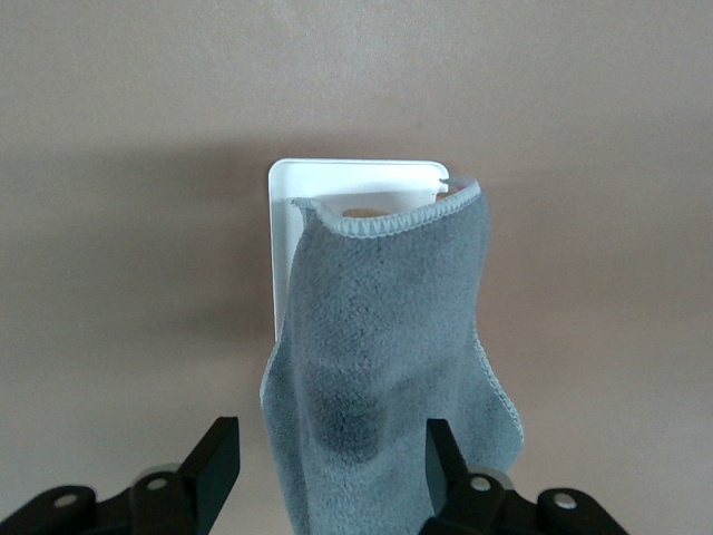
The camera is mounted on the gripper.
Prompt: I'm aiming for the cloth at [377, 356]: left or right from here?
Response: right

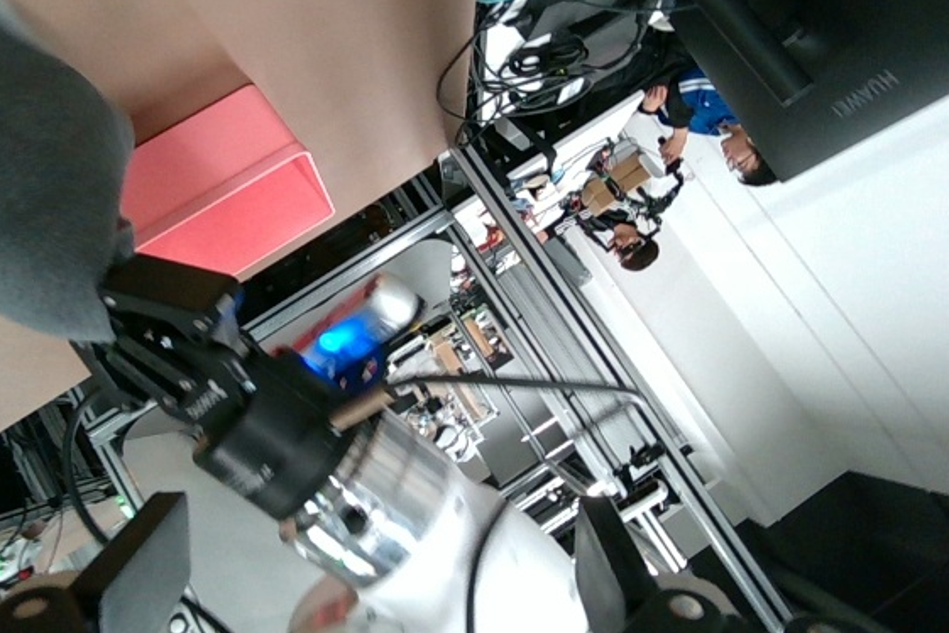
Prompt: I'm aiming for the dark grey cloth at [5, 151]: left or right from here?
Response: left

